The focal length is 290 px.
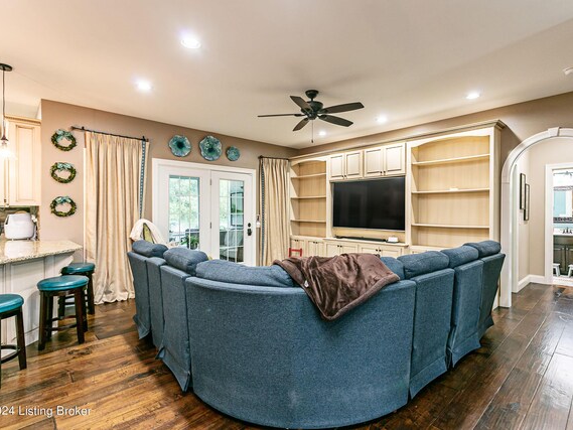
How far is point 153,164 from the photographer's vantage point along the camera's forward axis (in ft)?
16.0

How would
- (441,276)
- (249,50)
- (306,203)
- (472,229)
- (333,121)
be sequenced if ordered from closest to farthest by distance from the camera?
(441,276), (249,50), (333,121), (472,229), (306,203)

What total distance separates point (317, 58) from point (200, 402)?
303 centimetres

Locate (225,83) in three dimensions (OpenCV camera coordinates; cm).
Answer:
(-69, -150, 337)

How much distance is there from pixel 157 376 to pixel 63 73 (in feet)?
10.6

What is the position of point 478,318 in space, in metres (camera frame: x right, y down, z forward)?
(1.87, 1.01, 2.76)

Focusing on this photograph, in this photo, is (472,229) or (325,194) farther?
(325,194)

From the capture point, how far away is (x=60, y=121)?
13.6 ft

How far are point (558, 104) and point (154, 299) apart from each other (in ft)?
17.0

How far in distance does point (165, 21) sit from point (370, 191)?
13.1ft

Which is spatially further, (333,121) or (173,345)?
(333,121)

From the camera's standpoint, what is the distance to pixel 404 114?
4378 millimetres

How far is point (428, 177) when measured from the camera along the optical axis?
15.7 ft

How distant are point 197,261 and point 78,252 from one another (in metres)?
3.04

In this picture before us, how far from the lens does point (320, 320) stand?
5.65 ft

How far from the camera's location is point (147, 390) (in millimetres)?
2228

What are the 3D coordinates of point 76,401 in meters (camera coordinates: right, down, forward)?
(-1.47, 1.31, 2.13)

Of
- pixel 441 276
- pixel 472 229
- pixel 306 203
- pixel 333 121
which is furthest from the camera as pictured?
pixel 306 203

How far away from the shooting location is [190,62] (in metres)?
2.93

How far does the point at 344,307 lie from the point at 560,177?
753cm

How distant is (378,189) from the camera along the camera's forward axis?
513 centimetres

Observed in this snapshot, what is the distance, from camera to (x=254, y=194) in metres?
6.15
